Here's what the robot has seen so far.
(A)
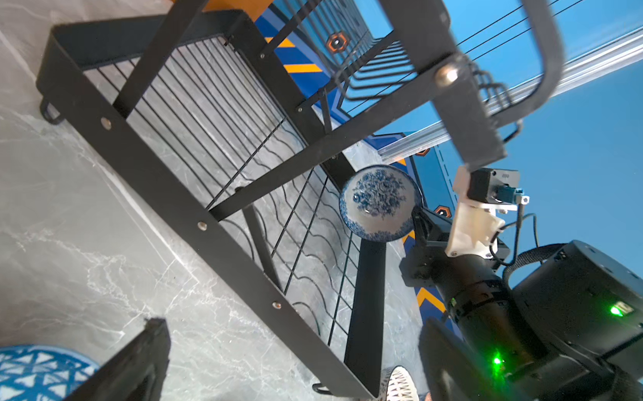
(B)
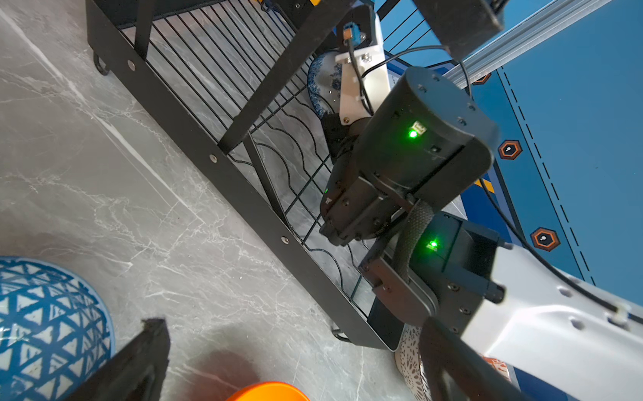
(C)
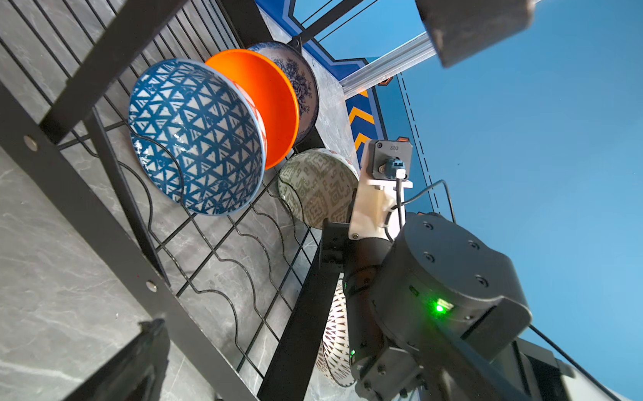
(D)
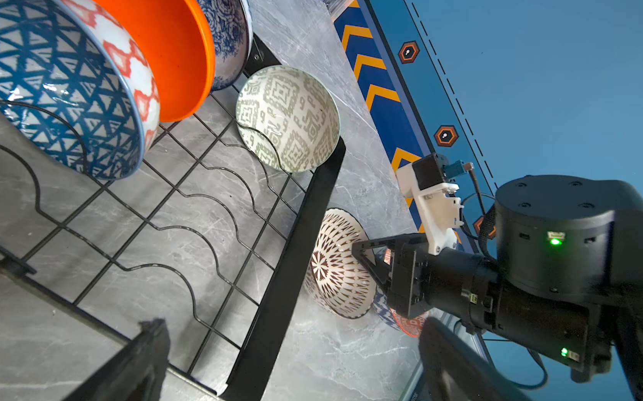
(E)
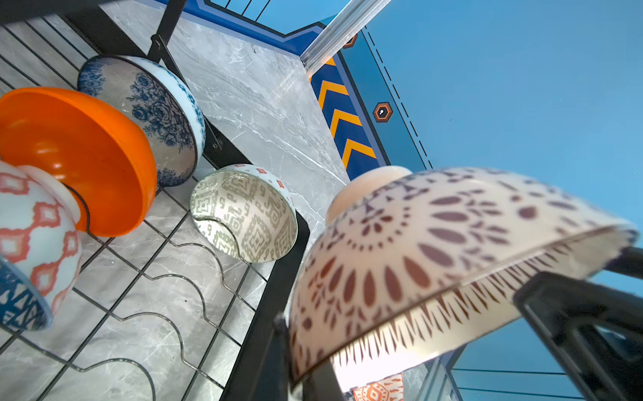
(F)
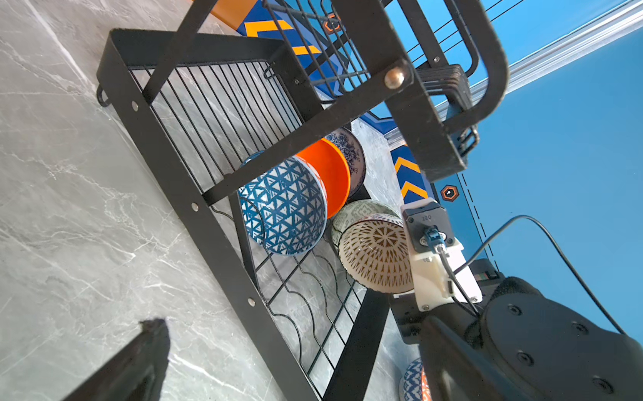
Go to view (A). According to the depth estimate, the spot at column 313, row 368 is 28.2 cm from the camera.
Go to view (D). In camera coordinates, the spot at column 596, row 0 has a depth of 42.6 cm.
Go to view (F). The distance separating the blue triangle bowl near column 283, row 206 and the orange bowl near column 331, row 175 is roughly 8.3 cm.
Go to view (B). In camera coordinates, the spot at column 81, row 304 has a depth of 15.5 cm.
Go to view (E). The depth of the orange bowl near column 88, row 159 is 18.7 cm.
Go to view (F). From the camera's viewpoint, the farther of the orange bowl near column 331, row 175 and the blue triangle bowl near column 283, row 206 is the orange bowl.
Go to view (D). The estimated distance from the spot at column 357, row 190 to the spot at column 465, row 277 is 24.8 cm.
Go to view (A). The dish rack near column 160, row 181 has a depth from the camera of 18.6 cm.
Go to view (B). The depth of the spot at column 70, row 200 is 19.0 cm.
